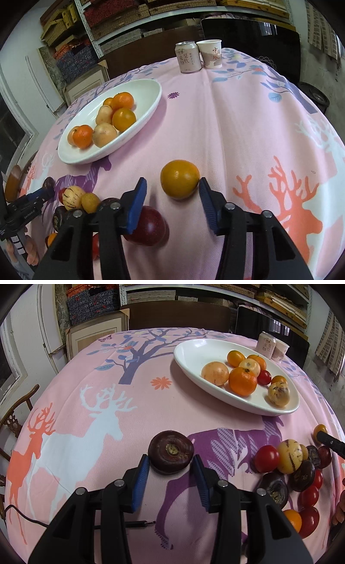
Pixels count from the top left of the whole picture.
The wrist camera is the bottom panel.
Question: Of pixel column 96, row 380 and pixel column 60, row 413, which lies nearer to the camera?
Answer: Pixel column 60, row 413.

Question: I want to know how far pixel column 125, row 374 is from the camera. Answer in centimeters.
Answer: 22.1 centimetres.

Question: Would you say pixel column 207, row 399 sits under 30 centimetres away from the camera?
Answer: Yep.

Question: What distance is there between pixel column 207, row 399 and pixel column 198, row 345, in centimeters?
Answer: 16.5 centimetres.

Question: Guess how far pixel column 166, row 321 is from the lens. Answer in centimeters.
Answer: 80.4 centimetres.

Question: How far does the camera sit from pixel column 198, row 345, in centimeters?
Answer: 25.6 centimetres.

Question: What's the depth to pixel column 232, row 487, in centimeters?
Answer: 7.0 centimetres.

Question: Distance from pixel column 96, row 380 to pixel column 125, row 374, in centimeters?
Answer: 5.5 centimetres.

